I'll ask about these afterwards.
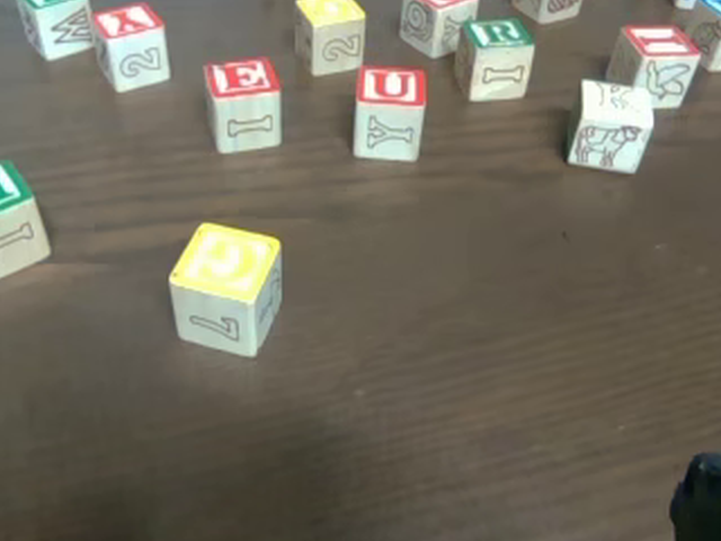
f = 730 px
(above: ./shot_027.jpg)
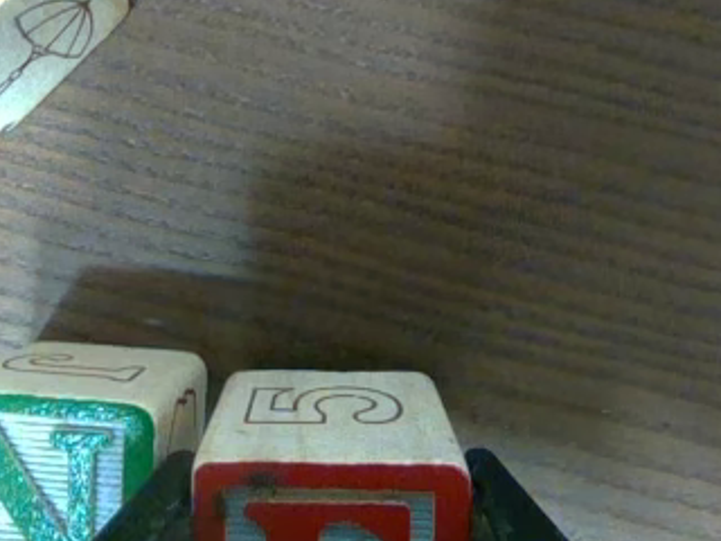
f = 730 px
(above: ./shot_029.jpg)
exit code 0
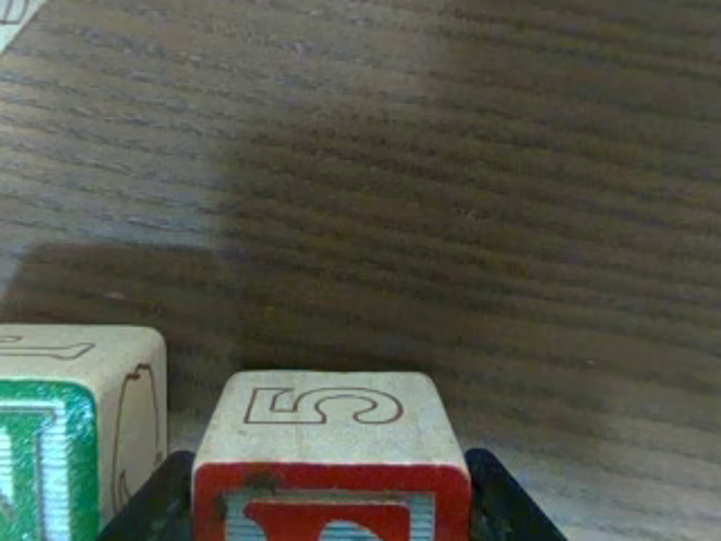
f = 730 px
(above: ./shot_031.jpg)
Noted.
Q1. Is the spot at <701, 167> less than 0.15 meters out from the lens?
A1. Yep

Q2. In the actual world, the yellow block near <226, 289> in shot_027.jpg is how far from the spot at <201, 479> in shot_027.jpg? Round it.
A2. 0.06 meters

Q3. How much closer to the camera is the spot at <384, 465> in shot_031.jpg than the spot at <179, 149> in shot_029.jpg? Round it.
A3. 0.04 meters

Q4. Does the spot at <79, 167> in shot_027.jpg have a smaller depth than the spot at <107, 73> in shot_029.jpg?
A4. Nope

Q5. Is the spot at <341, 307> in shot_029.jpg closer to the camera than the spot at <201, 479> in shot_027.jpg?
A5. Yep

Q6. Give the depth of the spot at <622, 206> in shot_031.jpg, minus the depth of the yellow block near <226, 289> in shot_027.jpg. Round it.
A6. -0.13 meters

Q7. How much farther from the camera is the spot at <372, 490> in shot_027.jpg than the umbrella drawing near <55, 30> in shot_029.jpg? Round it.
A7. 0.13 meters

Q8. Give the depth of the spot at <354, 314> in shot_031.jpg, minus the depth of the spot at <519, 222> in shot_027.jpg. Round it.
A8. -0.20 meters

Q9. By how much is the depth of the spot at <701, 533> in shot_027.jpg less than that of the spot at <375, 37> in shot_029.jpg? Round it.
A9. 0.02 meters

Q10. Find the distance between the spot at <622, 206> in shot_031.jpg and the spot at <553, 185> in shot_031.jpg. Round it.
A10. 0.01 meters

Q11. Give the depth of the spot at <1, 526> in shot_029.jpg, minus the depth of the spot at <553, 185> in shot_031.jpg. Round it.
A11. -0.02 meters

